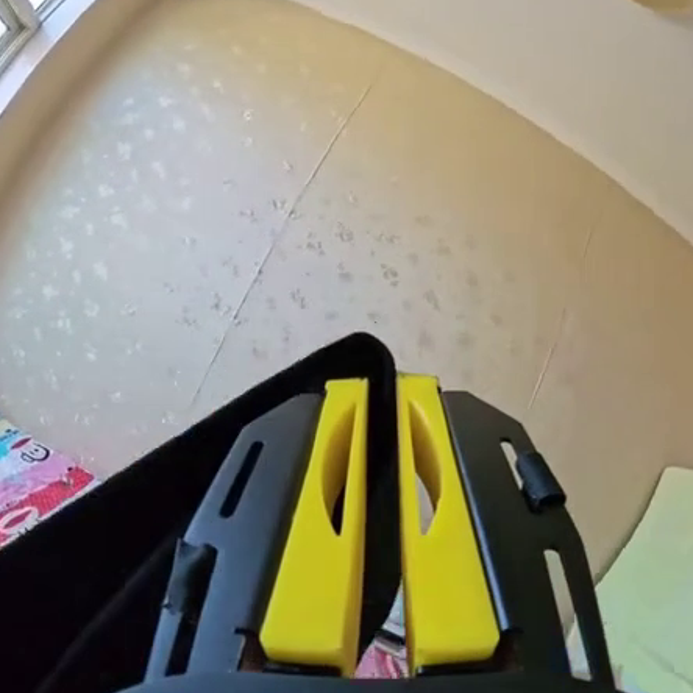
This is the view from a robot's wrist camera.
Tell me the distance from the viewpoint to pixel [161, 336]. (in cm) about 184.6 cm
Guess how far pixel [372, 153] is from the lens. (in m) about 1.969 m
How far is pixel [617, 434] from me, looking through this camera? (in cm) about 196.0 cm
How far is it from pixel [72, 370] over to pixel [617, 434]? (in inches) about 105.3 in
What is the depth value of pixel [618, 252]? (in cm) about 204.6 cm
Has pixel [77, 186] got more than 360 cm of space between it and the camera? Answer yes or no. no
